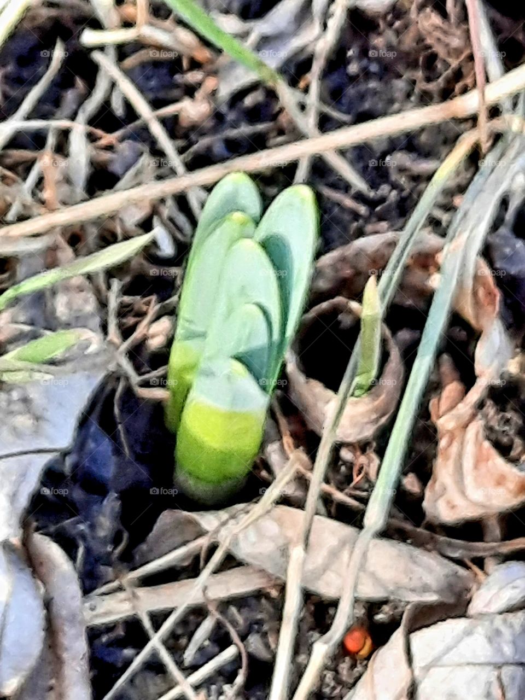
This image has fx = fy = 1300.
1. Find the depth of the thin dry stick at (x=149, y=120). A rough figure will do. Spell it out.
Two hundred twenty-seven millimetres
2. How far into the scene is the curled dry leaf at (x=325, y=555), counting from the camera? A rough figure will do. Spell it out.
Two hundred three millimetres
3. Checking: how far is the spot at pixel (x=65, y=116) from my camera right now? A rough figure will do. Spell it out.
Two hundred twenty-nine millimetres
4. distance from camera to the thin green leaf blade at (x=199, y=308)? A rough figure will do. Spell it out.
Two hundred three millimetres
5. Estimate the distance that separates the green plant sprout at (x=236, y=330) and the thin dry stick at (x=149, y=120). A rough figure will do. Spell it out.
Fifty-three millimetres
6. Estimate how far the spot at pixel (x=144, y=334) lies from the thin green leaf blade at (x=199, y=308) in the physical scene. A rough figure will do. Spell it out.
Seventeen millimetres
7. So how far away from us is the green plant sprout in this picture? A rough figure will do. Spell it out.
One hundred ninety-four millimetres
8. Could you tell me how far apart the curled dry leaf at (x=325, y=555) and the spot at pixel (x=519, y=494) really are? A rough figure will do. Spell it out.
Thirty-two millimetres
